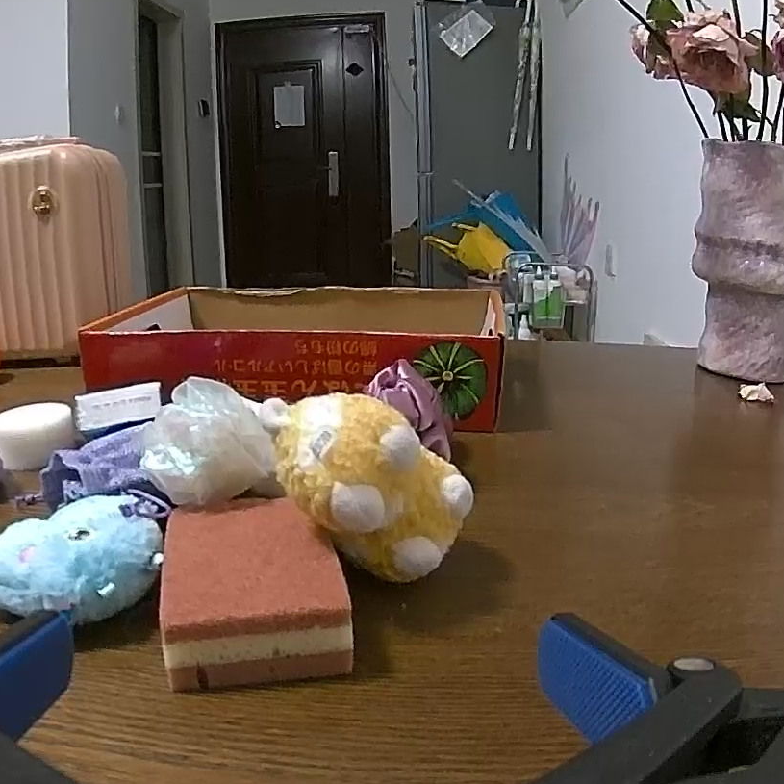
### Seen from the camera, does reaching the red-brown sponge from its right put the hand between the blue plush located at (89, 561) and the red-brown sponge?
no

### Which way should the wrist shift in the image, right or left, to go from hovering above the red-brown sponge to hovering above the blue plush located at (89, 561)?
left

### Suppose the image is a map with north at the bottom. Is the yellow plush located at (356, 466) north of the red-brown sponge?
no

